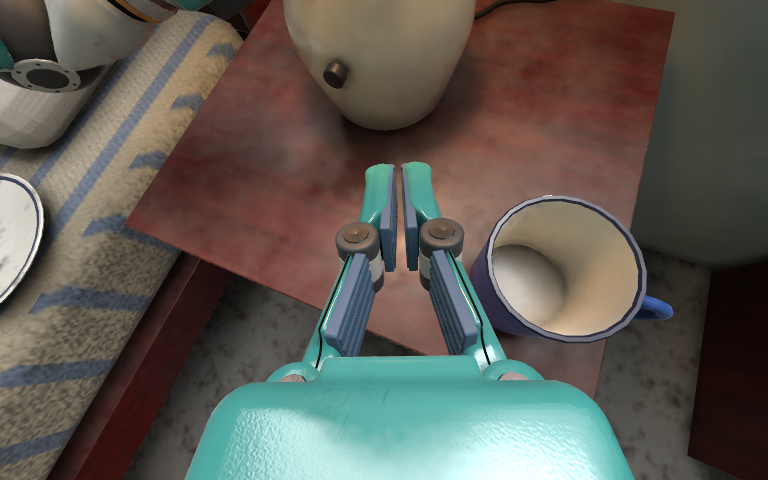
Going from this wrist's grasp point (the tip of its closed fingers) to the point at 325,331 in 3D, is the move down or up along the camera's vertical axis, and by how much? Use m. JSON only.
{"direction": "down", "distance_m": 0.040}

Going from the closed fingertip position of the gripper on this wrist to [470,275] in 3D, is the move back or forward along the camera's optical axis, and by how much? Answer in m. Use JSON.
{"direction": "forward", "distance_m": 0.112}

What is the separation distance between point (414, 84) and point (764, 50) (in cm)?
44.5

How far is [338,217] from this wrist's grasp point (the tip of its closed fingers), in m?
0.161

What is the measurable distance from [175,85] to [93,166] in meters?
0.169

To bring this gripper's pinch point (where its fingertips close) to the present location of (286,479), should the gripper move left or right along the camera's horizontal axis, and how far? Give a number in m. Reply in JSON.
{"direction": "left", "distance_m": 0.021}

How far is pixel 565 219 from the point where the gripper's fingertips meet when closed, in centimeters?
13.1

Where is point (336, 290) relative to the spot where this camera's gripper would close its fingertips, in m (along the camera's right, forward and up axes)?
(-0.021, -0.047, -0.031)

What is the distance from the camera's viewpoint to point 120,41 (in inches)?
7.39

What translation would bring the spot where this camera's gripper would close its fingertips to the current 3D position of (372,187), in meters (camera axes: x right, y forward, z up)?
(-0.012, -0.011, 0.005)

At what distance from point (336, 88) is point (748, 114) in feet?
1.897

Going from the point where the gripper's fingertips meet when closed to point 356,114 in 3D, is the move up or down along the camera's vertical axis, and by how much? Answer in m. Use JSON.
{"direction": "up", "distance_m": 0.099}

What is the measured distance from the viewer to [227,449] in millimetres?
49

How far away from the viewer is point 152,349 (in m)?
0.561

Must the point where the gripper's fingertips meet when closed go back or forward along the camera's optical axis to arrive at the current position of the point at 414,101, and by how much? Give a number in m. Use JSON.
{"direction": "forward", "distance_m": 0.123}

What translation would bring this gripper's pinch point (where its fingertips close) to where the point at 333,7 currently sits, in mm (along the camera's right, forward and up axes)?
(-38, 55, 129)

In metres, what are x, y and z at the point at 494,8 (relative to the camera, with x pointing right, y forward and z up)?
(0.124, 0.342, 0.259)

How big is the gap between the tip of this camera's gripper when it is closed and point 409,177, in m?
0.014

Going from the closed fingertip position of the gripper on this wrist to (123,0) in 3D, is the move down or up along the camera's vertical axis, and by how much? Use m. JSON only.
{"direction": "up", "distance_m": 0.128}

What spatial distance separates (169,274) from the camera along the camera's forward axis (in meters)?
0.594
